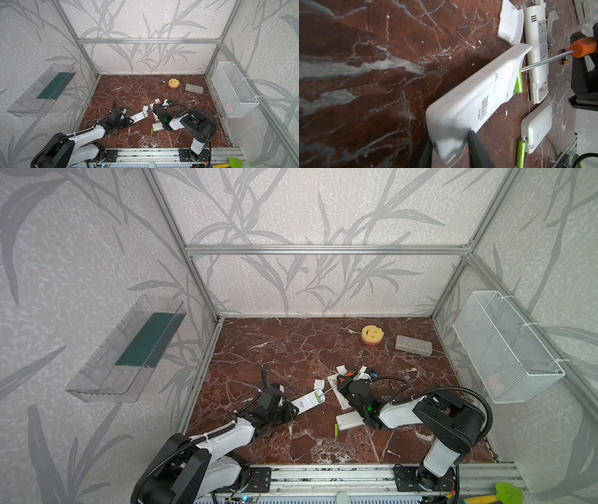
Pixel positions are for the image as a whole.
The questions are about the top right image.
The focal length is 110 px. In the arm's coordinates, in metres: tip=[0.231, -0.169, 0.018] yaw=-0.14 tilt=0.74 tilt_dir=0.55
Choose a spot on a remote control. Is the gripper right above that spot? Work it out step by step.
Remote control: at (473, 94)
Going straight down, the gripper lands at: (449, 138)
Error right in the picture ≈ 0.011 m
Error up in the picture ≈ 0.035 m
Picture right, in the arm's axes = (cos(yaw), sin(yaw)) = (cos(-0.14), sin(-0.14)) = (0.990, -0.140)
Picture up, in the arm's axes = (-sin(yaw), cos(yaw)) = (0.140, 0.990)
Move = error right × picture right + error up × picture up = 0.011 × (0.990, -0.140) + 0.035 × (0.140, 0.990) = (0.016, 0.033) m
Goal = tip + move = (0.231, -0.169) + (0.016, 0.033) = (0.247, -0.136) m
Length of the move = √(0.016² + 0.033²) = 0.037 m
Lined up (within 0.02 m)? 0.037 ≥ 0.02, so no
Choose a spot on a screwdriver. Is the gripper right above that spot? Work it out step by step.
Screwdriver: at (583, 48)
Going straight down, the gripper lands at: (449, 138)
Error right in the picture ≈ 0.167 m
Error up in the picture ≈ 0.077 m
Picture right, in the arm's axes = (cos(yaw), sin(yaw)) = (cos(-0.14), sin(-0.14)) = (0.990, -0.140)
Picture up, in the arm's axes = (-sin(yaw), cos(yaw)) = (0.140, 0.990)
Move = error right × picture right + error up × picture up = 0.167 × (0.990, -0.140) + 0.077 × (0.140, 0.990) = (0.176, 0.053) m
Goal = tip + move = (0.231, -0.169) + (0.176, 0.053) = (0.407, -0.116) m
Length of the move = √(0.176² + 0.053²) = 0.184 m
Lined up (within 0.02 m)? 0.184 ≥ 0.02, so no
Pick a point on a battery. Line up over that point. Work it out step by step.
Battery: at (565, 60)
Going straight down, the gripper lands at: (449, 138)
Error right in the picture ≈ 0.410 m
Error up in the picture ≈ 0.075 m
Picture right, in the arm's axes = (cos(yaw), sin(yaw)) = (cos(-0.14), sin(-0.14)) = (0.990, -0.140)
Picture up, in the arm's axes = (-sin(yaw), cos(yaw)) = (0.140, 0.990)
Move = error right × picture right + error up × picture up = 0.410 × (0.990, -0.140) + 0.075 × (0.140, 0.990) = (0.416, 0.017) m
Goal = tip + move = (0.231, -0.169) + (0.416, 0.017) = (0.647, -0.152) m
Length of the move = √(0.416² + 0.017²) = 0.416 m
Lined up before the move (within 0.02 m)? 0.416 ≥ 0.02, so no
